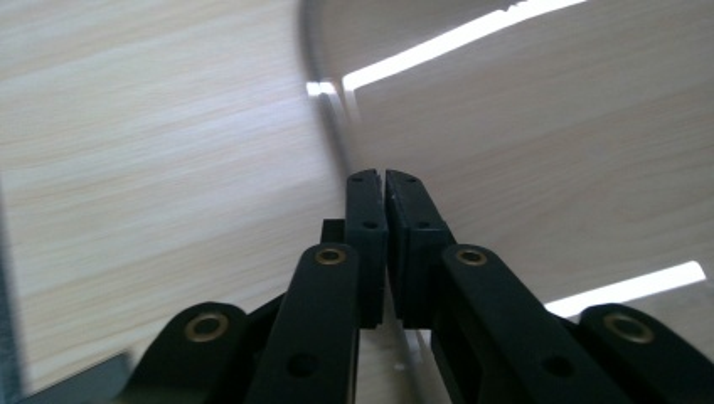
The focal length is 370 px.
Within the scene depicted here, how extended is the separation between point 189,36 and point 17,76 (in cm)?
6.7

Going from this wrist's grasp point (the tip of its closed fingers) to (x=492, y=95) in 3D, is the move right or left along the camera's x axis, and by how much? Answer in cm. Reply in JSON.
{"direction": "right", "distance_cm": 4.1}

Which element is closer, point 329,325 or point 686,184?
point 329,325

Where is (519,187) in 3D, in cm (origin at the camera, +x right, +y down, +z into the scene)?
(5.8, -0.5, 13.1)

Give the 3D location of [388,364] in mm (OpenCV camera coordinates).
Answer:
(11, 55, 123)

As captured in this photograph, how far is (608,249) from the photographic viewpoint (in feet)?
0.418

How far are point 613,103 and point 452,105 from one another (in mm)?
60

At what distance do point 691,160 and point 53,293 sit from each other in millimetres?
233

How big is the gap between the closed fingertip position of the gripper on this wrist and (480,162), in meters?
0.044

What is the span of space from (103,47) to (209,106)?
0.050 m

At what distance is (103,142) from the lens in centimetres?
13.5

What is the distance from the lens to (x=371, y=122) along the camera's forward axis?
0.135 m

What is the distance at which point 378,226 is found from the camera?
0.268 ft

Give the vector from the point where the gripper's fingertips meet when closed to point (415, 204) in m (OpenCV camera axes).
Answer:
(0.004, -0.001, -0.022)

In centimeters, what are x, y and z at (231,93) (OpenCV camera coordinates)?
(-4.7, -4.1, 13.7)

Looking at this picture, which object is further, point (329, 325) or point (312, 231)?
point (312, 231)

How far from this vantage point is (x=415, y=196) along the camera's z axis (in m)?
0.093

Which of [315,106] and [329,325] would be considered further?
[315,106]

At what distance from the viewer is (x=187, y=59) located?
0.139m

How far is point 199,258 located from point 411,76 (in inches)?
4.01

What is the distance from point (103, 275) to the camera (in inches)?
5.06

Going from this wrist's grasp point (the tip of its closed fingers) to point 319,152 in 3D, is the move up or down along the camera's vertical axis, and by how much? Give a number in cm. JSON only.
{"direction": "up", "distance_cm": 2.0}

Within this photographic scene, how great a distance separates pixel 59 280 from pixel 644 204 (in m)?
0.209

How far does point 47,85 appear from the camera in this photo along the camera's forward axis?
0.139m

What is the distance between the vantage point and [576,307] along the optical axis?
0.125m
